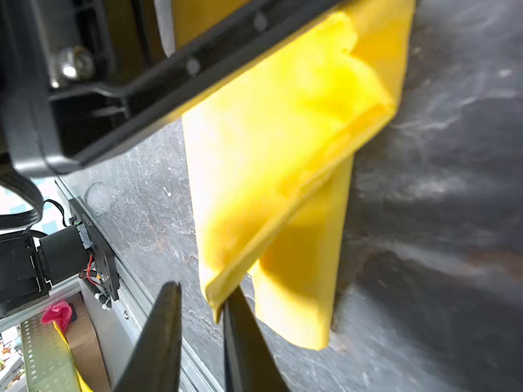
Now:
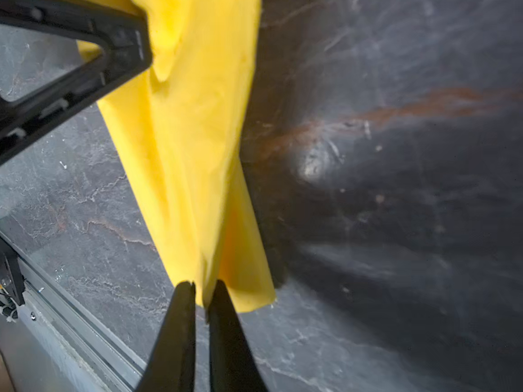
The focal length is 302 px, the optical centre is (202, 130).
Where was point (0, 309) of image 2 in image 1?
[97, 295]
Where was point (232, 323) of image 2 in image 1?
on the gripper
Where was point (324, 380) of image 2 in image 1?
out of view
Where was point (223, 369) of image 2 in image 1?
on the gripper
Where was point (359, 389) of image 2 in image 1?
out of view
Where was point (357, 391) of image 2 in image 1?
out of view
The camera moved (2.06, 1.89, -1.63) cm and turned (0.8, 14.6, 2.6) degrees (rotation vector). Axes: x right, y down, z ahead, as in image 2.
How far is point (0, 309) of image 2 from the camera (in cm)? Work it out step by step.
Match in image 1: (97, 295)
Lens distortion: small, but non-square pixels can throw off triangulation
Estimated depth ≈ 43.2 cm
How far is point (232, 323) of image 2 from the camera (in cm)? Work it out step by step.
Match in image 1: it moves with the camera, so can't triangulate
Estimated depth ≈ 7.4 cm
